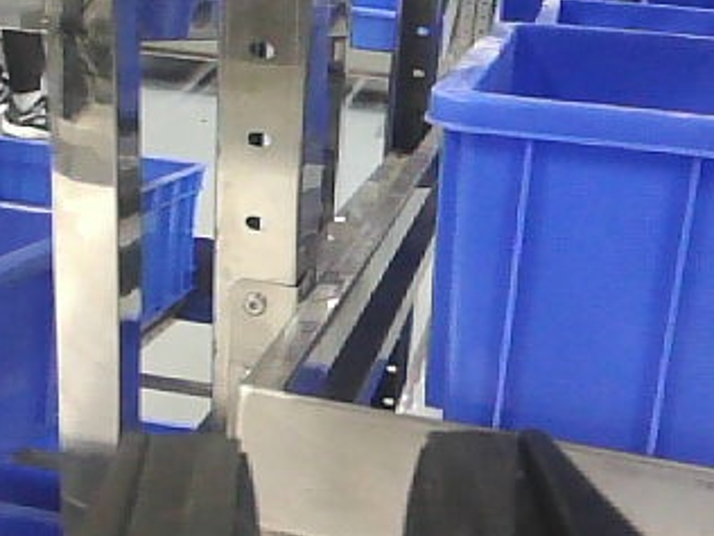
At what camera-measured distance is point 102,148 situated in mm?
574

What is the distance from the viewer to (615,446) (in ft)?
1.623

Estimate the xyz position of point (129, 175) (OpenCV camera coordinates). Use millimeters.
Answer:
(-121, -50, 591)

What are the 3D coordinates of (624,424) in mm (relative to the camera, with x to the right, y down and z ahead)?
(115, 67, 491)

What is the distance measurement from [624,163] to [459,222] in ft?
0.241

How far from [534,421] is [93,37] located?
28.2 centimetres

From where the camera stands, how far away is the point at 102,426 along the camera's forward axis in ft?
2.112

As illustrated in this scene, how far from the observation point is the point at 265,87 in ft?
1.872

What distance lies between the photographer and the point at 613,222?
1.515 ft

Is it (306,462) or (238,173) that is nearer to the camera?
(306,462)

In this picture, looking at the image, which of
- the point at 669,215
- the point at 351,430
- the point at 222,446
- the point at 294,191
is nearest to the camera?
the point at 222,446

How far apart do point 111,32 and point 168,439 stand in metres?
0.471

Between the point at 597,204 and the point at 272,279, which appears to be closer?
the point at 597,204

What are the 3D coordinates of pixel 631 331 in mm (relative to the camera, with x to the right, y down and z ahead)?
(115, 26, 476)

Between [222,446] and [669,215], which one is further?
[669,215]

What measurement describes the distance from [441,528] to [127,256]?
527mm

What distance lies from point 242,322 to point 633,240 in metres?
0.249

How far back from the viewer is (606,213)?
46.1 centimetres

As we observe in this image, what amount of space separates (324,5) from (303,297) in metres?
0.164

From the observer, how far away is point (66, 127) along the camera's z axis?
570 millimetres

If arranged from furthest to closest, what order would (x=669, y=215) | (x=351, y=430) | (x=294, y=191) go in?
(x=294, y=191) → (x=351, y=430) → (x=669, y=215)

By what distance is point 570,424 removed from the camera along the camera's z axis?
0.496m

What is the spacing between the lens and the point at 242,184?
596mm
